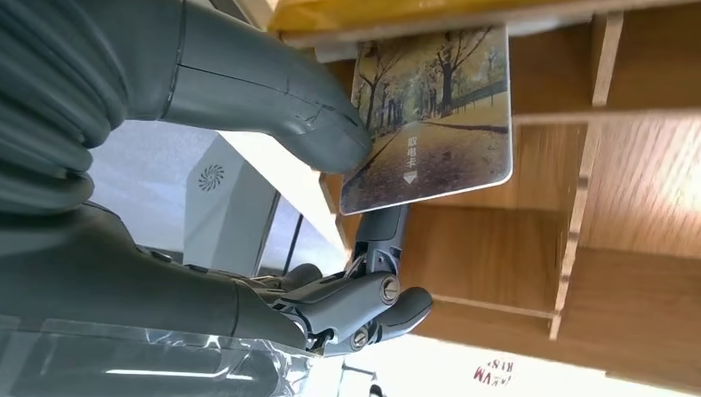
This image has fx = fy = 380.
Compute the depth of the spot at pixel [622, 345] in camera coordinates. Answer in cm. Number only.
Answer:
19.3
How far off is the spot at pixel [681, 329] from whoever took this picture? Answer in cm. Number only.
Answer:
18.9
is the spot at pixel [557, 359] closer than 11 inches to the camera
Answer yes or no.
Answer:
yes
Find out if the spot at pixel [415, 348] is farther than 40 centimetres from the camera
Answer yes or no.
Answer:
yes
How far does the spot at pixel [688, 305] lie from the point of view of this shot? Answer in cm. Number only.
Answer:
19.3
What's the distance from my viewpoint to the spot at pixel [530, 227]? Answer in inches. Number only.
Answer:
8.4
